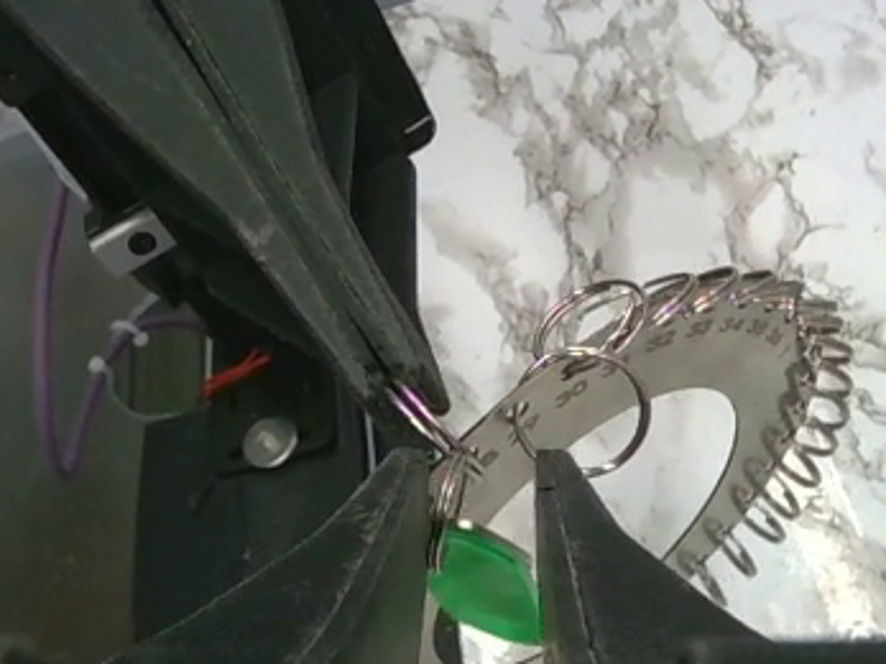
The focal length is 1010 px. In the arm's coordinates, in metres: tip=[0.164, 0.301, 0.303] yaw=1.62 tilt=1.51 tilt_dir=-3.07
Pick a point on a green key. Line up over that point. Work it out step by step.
Green key: pixel (481, 588)
Going straight down, the gripper lands at: (498, 506)
Error right in the image ≈ -0.005 m
Error up in the image ≈ -0.011 m
Image right, in the arm's axes = (cos(yaw), sin(yaw)) = (cos(1.62), sin(1.62)) = (-0.049, 0.999)
Image up, in the arm's axes = (-sin(yaw), cos(yaw)) = (-0.999, -0.049)
Move = error right × image right + error up × image up = -0.005 × (-0.049, 0.999) + (-0.011) × (-0.999, -0.049) = (0.011, -0.004) m
New position = tip + move = (0.164, 0.301) + (0.011, -0.004) = (0.175, 0.297) m
Distance to move = √(0.011² + (-0.004)²) = 0.012 m
Already lined up (within 0.02 m)? 0.012 < 0.02, so yes
